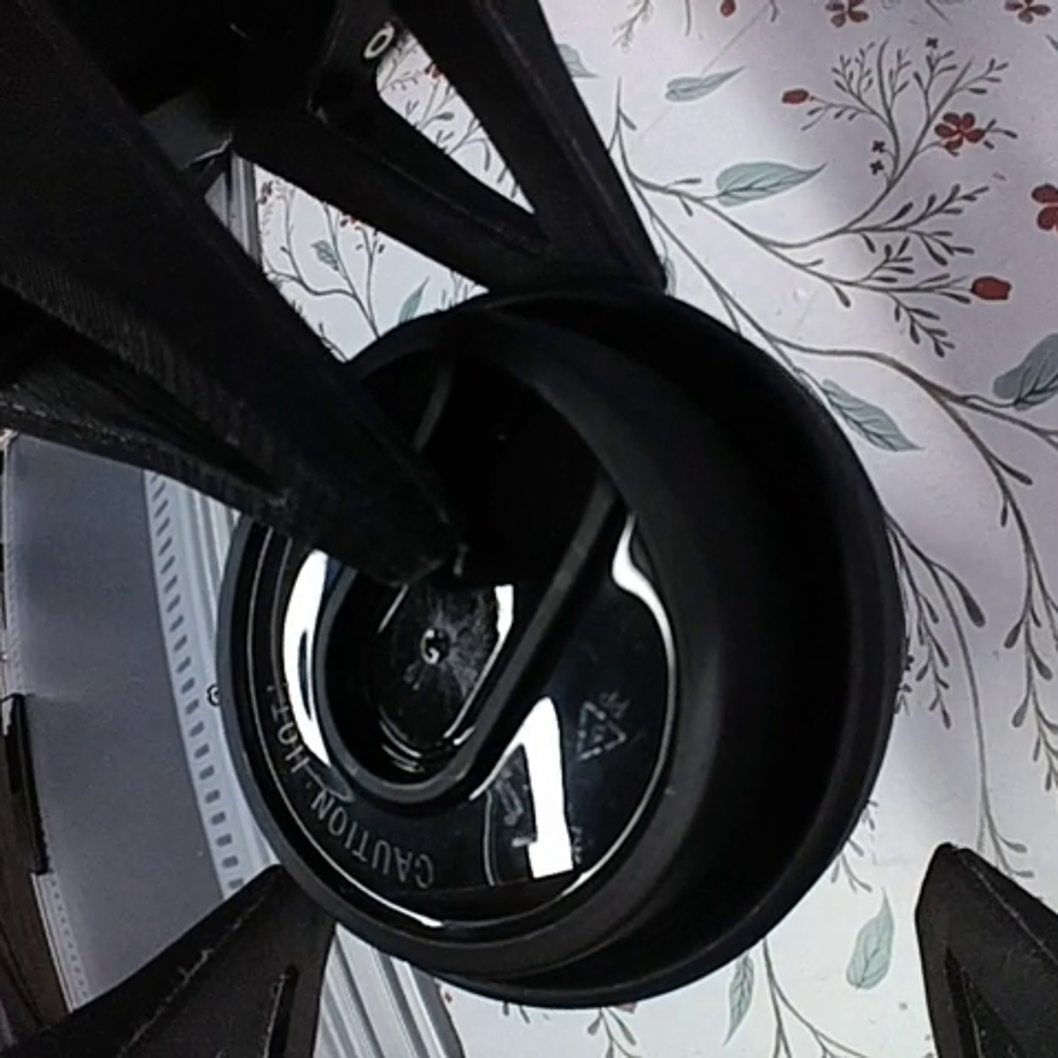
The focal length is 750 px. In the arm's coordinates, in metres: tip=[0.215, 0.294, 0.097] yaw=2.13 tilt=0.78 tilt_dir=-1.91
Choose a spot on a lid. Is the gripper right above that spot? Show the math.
Lid: at (543, 728)
Spot straight below the gripper: (619, 908)
Gap right in the image ~ 0.011 m (measured parallel to the ground, though from here the point appears left of the landing spot)
Gap up in the image ~ 0.029 m
Image right, in the arm's axes = (cos(yaw), sin(yaw)) = (cos(2.13), sin(2.13)) = (-0.531, 0.848)
Image up, in the arm's axes = (-sin(yaw), cos(yaw)) = (-0.848, -0.531)
Move = gap right * image right + gap up * image up = 0.011 * (-0.531, 0.848) + 0.029 * (-0.848, -0.531) = (-0.030, -0.006) m
New position = tip + move = (0.215, 0.294) + (-0.030, -0.006) = (0.185, 0.288) m
Length of the move = sqrt((-0.030)**2 + (-0.006)**2) = 0.031 m
Lined up (within 0.02 m)? 0.031 >= 0.02, so no
